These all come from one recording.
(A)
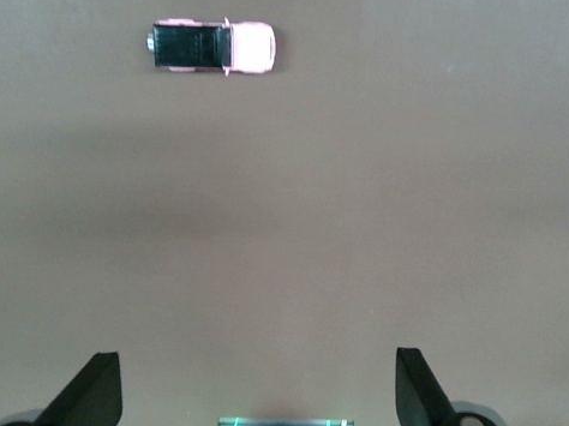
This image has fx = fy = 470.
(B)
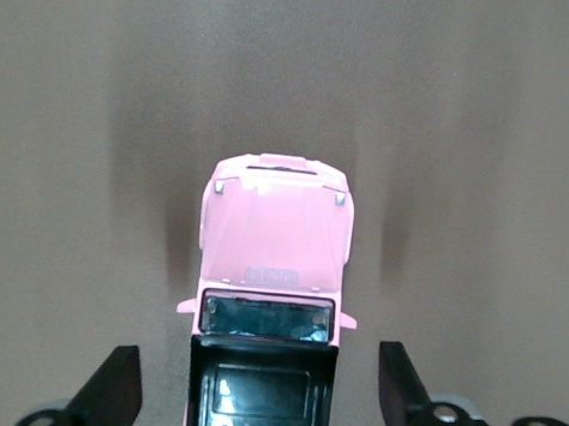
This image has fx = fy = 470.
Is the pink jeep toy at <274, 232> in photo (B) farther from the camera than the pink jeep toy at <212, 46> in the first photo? nope
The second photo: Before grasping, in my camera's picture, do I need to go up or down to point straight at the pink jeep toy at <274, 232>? up
